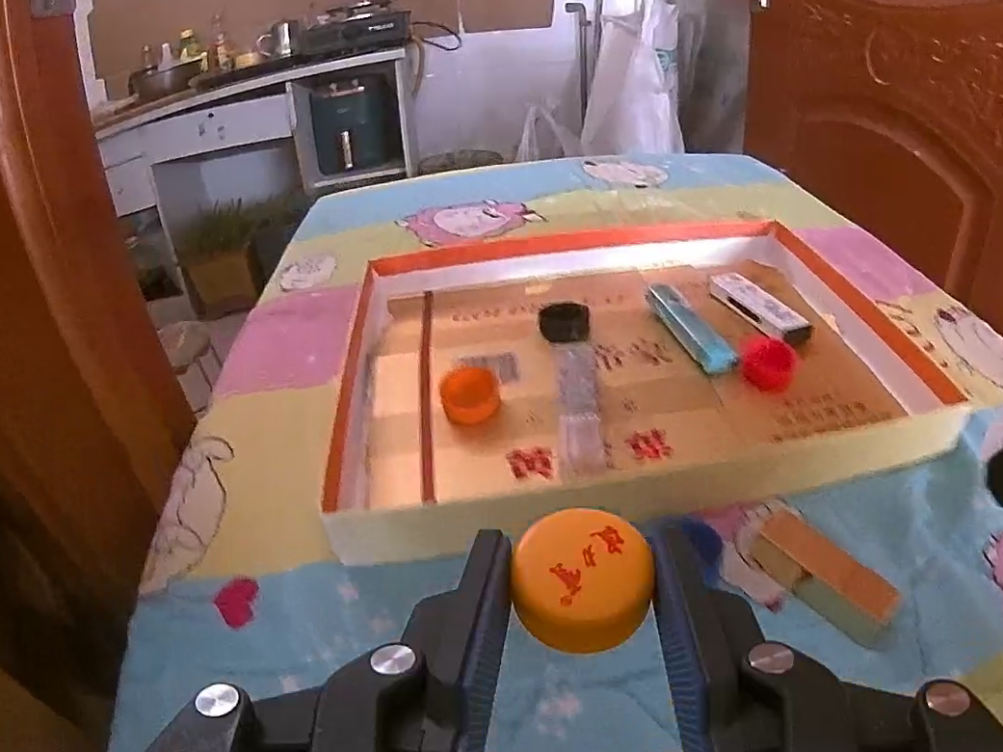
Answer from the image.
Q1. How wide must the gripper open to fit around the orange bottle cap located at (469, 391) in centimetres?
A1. 2.9 cm

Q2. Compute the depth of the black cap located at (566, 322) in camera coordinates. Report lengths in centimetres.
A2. 33.2 cm

